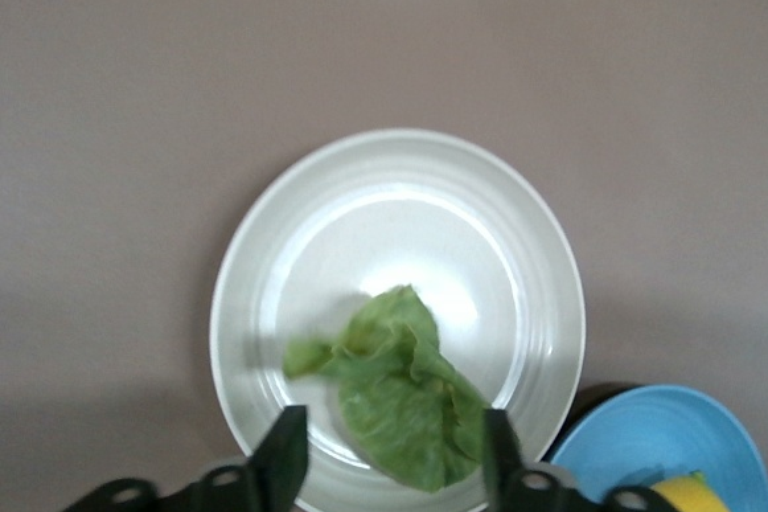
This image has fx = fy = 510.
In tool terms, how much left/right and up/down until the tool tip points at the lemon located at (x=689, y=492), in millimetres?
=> 156 millimeters right and 80 millimeters down to line up with the lemon located at (x=689, y=492).
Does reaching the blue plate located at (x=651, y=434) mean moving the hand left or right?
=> I'd say right.
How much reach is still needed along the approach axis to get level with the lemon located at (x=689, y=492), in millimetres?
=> Still 112 millimeters.
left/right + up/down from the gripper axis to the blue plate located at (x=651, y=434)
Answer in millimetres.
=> The sideways and vertical offset from the gripper's axis to the blue plate located at (x=651, y=434) is 148 millimeters right and 62 millimeters down.
